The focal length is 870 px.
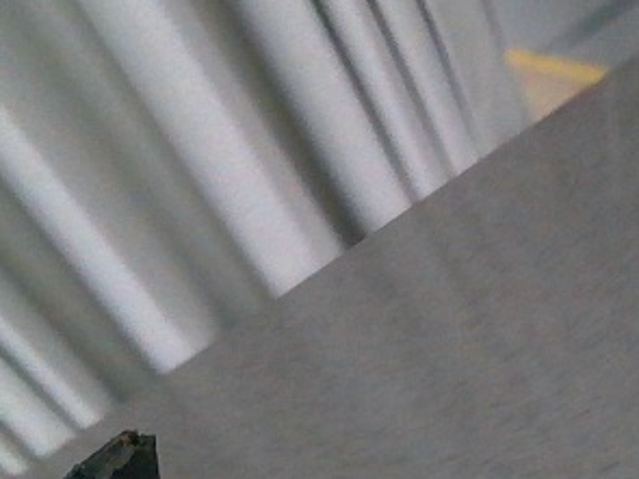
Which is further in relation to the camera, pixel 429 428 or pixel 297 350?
pixel 297 350

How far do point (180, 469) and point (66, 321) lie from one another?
0.126m

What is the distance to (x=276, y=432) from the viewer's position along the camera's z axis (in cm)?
50.1

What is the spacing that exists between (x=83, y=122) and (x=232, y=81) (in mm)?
95

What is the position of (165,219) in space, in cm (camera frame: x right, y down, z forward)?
(-10.1, -1.3, 58.9)

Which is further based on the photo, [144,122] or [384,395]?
[144,122]

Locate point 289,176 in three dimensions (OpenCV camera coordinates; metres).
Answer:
(-0.019, -0.041, 0.580)

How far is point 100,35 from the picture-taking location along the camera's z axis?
54.6cm

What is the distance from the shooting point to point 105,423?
0.592 meters

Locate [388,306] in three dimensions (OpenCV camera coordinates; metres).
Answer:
(0.045, 0.043, 0.548)

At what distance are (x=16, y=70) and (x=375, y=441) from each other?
29.9 centimetres

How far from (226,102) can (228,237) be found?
10.1cm

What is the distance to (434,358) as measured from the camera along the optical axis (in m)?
0.478

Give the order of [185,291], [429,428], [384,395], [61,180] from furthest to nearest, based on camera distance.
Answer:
[185,291]
[61,180]
[384,395]
[429,428]

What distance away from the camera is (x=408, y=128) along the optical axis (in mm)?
584

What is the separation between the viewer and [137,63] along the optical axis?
54.7cm

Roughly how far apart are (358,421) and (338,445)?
0.017 meters

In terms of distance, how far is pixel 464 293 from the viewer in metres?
0.515

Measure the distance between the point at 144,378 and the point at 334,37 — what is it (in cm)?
26.5

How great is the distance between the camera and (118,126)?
567 millimetres

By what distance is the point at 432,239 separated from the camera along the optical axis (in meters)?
0.586

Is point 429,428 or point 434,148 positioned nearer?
point 429,428

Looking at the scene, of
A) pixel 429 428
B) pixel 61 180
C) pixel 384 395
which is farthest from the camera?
pixel 61 180
